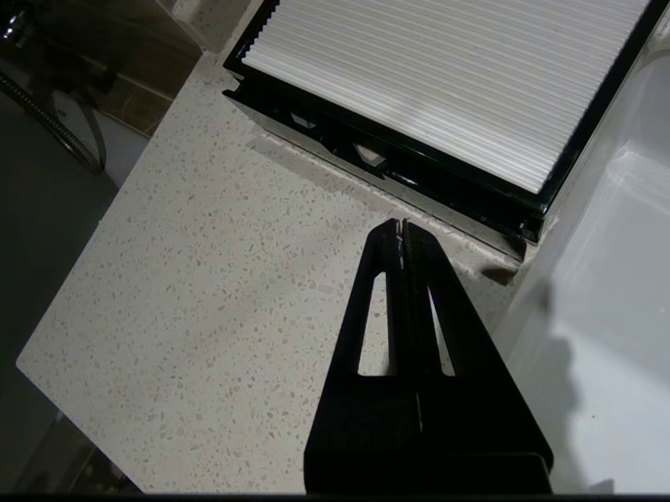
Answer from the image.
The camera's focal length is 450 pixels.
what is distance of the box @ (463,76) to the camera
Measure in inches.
About 9.1 in from the camera.

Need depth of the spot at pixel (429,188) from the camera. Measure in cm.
Maybe 23.3 cm.

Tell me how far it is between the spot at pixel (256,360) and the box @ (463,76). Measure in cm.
About 22.1 cm, straight-line.

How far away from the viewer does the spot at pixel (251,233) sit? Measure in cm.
Estimated at 33.5 cm.

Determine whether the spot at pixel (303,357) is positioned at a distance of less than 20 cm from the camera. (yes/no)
no

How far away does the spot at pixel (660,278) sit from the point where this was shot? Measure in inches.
Roughly 14.1 in from the viewpoint.

